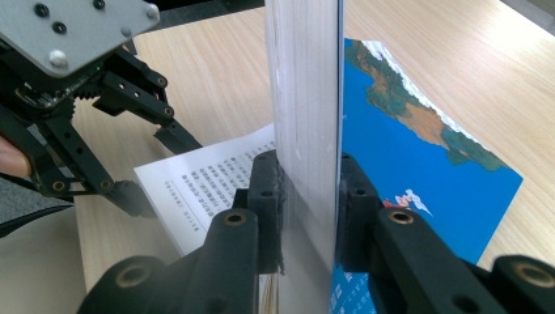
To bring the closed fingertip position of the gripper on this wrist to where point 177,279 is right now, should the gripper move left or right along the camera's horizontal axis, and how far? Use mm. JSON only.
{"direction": "left", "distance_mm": 29}

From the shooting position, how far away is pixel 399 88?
0.311 m

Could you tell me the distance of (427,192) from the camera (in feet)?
0.802

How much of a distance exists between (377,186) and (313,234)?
0.568ft

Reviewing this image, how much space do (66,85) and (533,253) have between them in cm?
34.2

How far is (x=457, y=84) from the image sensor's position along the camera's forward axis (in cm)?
32.2

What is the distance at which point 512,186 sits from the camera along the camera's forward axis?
0.252 m

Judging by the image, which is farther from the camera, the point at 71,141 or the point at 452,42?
the point at 452,42

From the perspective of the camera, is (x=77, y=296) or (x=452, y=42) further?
(x=452, y=42)

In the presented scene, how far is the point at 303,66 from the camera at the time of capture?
8.1 cm

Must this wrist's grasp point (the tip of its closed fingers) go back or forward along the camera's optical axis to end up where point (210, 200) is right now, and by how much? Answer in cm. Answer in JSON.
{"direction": "forward", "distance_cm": 7.8}

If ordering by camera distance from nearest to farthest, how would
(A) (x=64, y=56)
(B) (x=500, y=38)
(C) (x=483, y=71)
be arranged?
(A) (x=64, y=56), (C) (x=483, y=71), (B) (x=500, y=38)

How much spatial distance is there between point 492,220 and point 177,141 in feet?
0.860

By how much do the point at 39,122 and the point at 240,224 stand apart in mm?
148

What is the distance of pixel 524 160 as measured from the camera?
10.64 inches

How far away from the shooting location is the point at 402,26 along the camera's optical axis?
14.77 inches

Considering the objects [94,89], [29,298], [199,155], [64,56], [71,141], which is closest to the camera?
[64,56]

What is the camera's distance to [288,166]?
0.091 metres

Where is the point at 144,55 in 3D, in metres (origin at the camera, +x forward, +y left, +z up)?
(0.316, 0.148, 0.113)

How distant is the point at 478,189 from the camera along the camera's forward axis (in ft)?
0.818

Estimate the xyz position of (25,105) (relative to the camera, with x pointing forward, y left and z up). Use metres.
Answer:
(0.143, 0.128, 0.026)

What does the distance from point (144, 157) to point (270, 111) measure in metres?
0.124

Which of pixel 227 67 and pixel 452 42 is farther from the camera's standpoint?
pixel 452 42

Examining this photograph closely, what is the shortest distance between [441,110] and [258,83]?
7.71 inches

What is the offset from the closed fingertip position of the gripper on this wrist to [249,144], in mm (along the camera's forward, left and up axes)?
(123, 32, 16)

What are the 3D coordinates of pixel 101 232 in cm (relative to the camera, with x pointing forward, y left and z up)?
(21.1, 13.1, -5.7)

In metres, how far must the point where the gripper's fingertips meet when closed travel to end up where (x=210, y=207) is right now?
0.095
